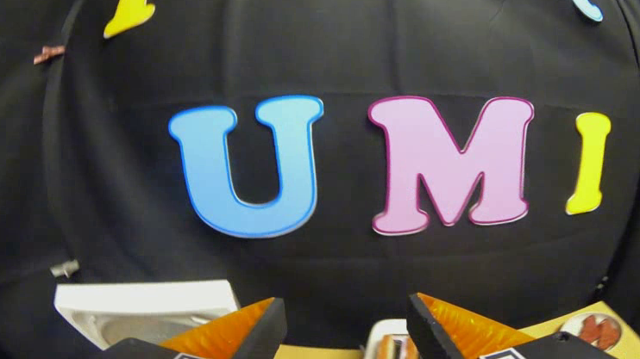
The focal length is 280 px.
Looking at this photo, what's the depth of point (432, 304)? 12.2 centimetres, roughly.
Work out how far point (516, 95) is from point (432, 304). Somewhere around 51.7 centimetres.
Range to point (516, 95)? Close to 42.3 centimetres.
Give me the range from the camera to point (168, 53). The depth is 48.2 centimetres.
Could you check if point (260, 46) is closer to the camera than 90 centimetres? yes
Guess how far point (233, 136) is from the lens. I'd say 51.1 centimetres.
